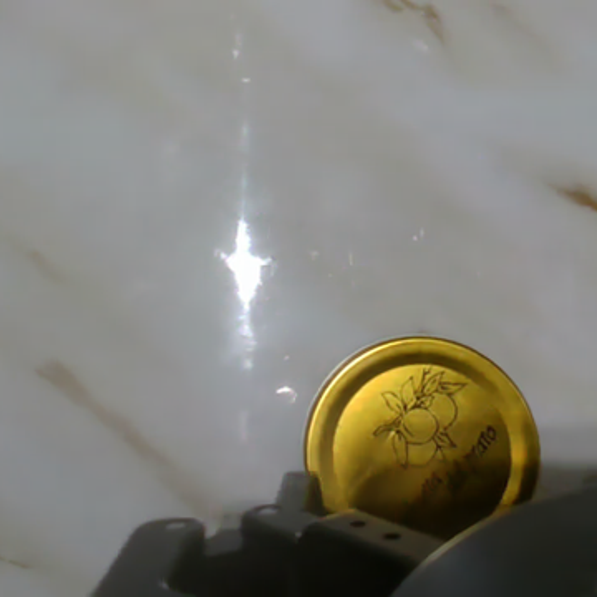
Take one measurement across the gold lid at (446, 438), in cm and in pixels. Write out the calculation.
Actual size ≈ 6.9 cm
Endpoints: (314, 408), (538, 459)
Size in the image = sqrt((538 - 314)^2 + (459 - 408)^2) = 230 px
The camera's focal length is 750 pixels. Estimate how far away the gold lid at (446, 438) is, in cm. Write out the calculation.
Distance from the camera = focal length * actual size / size in the image = 750 * 6.9 / 230 = 22.5 cm
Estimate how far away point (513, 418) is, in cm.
22.4
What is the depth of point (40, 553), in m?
0.23
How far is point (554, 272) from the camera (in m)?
0.24
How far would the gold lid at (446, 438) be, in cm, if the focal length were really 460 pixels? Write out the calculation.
Distance from the camera = focal length * actual size / size in the image = 460 * 6.9 / 230 = 13.8 cm
